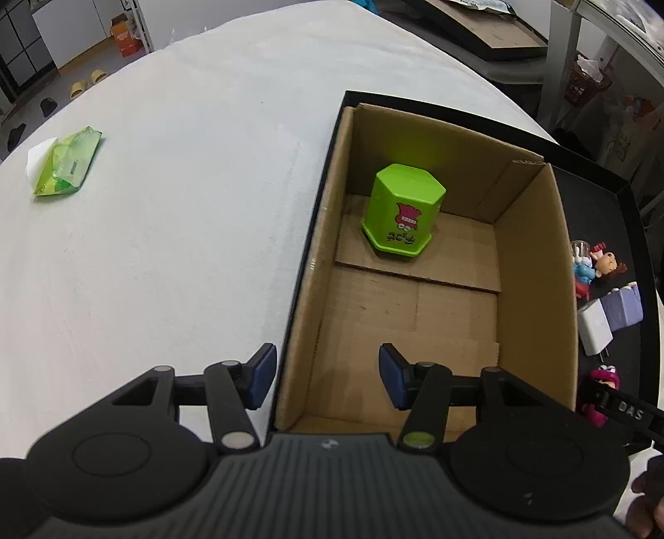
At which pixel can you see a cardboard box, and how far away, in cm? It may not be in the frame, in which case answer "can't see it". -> (535, 257), 17.4 centimetres
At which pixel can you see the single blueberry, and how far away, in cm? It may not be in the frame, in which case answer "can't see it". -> can't see it
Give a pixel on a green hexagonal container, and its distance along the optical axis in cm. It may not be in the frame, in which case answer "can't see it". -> (402, 211), 19.1 centimetres
